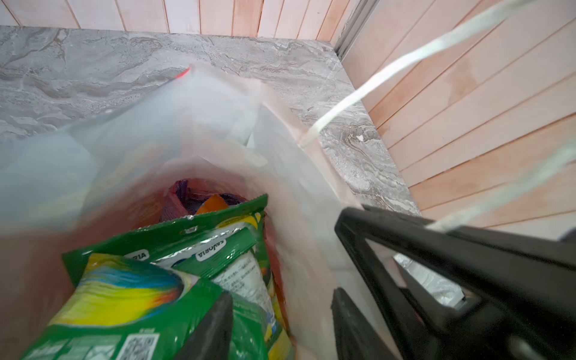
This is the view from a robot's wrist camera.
end effector centering move for the green packet at pixel (135, 309):
left 72 mm and down 8 mm
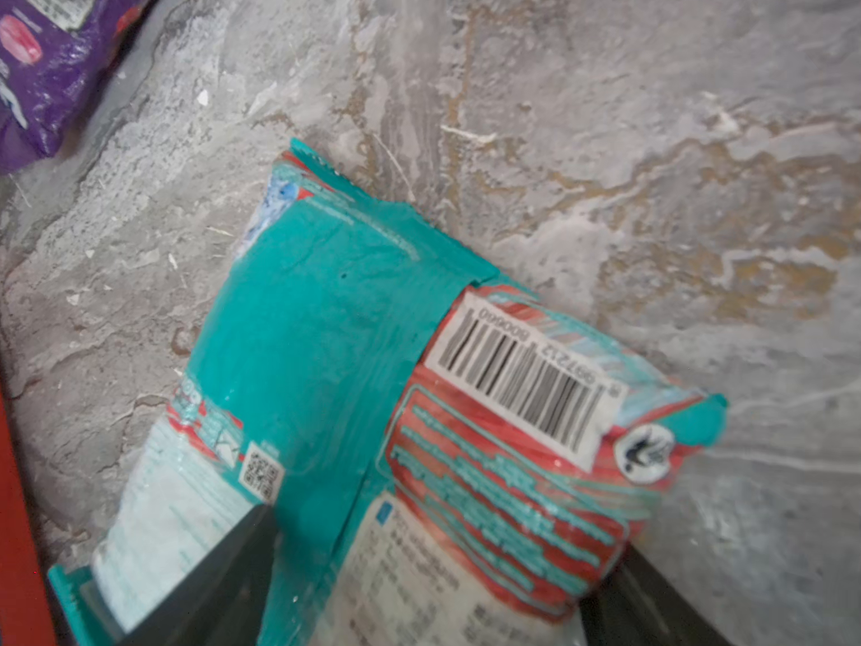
end effector centering move for the purple packet:
left 144 mm and up 109 mm
